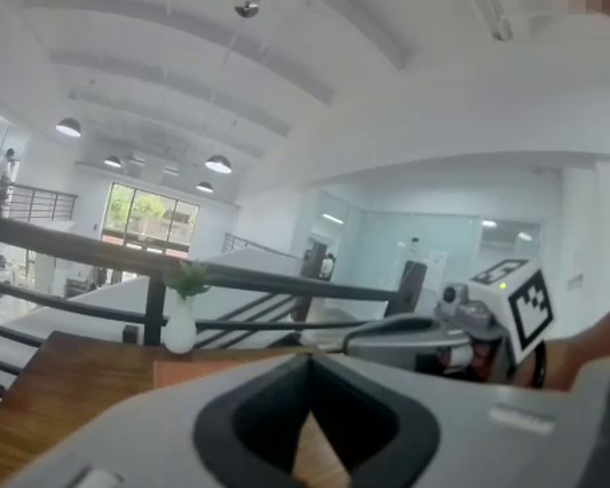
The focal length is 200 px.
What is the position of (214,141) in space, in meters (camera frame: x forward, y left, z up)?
(4.748, 2.339, 2.725)

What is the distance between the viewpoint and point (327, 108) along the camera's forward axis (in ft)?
11.023

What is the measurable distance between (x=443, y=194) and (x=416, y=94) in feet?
7.049

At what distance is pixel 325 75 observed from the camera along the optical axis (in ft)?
9.003

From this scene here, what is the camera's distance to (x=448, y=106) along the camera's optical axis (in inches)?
57.50

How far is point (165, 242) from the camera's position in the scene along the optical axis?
18.303ft

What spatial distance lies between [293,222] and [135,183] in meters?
5.353

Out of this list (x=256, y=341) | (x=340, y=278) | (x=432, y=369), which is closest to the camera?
(x=432, y=369)

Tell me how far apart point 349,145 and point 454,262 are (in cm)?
254.6

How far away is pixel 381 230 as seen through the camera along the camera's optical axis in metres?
4.390

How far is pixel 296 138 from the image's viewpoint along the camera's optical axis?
414.0 centimetres

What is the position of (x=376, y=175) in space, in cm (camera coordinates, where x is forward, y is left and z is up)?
(236.3, -87.5, 84.2)

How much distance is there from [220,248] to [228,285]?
570.6 centimetres

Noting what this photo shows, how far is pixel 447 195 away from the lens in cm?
324.0

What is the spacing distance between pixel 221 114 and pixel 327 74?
97.44 inches

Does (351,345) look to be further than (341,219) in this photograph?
No

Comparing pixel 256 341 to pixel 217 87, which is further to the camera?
pixel 217 87

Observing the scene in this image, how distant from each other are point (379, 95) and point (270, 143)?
321.9 centimetres

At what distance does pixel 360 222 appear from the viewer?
4872 mm

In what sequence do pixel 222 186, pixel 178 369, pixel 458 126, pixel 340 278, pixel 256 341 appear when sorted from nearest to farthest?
1. pixel 178 369
2. pixel 458 126
3. pixel 256 341
4. pixel 340 278
5. pixel 222 186

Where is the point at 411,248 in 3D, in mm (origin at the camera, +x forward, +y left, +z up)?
(3715, -2080, -64)

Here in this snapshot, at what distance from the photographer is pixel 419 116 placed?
5.673ft

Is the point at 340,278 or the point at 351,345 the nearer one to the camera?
the point at 351,345
